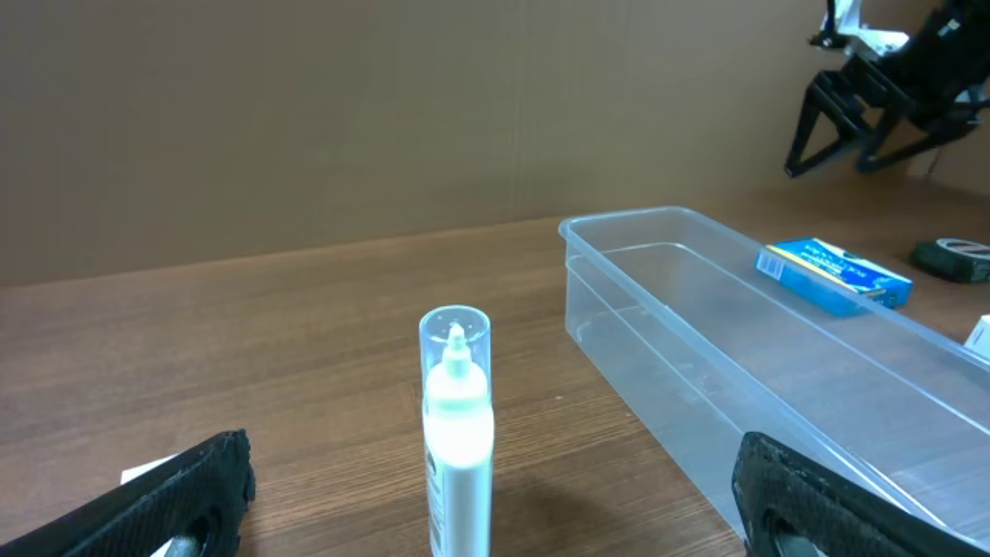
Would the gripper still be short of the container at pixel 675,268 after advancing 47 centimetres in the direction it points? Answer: Nope
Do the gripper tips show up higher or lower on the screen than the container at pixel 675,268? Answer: Lower
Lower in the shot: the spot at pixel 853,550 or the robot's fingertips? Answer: The spot at pixel 853,550
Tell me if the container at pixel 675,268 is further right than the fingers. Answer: Yep
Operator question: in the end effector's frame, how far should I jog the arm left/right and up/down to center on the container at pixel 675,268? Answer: Right 16.2 centimetres, down 11.8 centimetres
